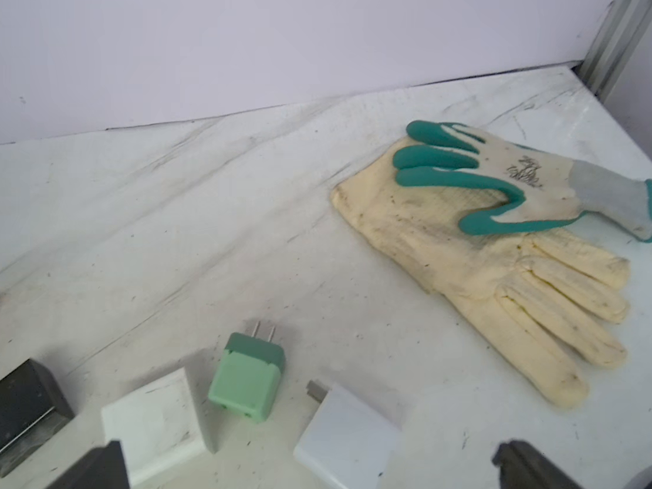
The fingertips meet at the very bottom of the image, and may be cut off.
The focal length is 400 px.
The green-coated glove seen at (x=529, y=182) sideways from the fingers: how far in metres? Positive means right. Answer: 0.210
The green-coated glove seen at (x=529, y=182) — how far ahead of the fingertips along the approach axis in metres? Answer: 0.298
